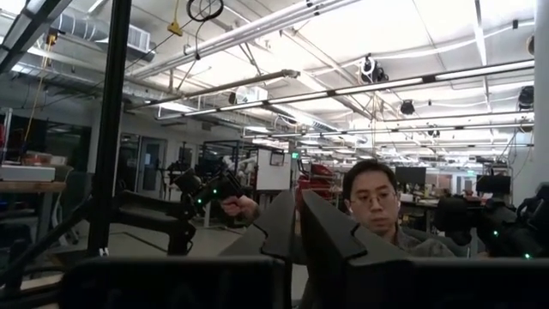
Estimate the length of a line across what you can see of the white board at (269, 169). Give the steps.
Physical size ≈ 67.9 cm
Edge pixels: (258, 169), (290, 171)
Size in pixels = √((290 - 258)² + (171 - 169)²) = 32 px
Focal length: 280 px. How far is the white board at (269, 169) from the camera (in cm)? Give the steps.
Depth = focal length · physical size / size in pixels = 280 · 67.9 / 32 = 594.1 cm
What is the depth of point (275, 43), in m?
3.766
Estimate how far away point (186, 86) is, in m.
5.184
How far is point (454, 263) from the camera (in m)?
0.035
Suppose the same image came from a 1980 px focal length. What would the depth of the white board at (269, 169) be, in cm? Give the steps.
Depth = focal length · physical size / size in pixels = 1980 · 67.9 / 32 = 4201.3 cm
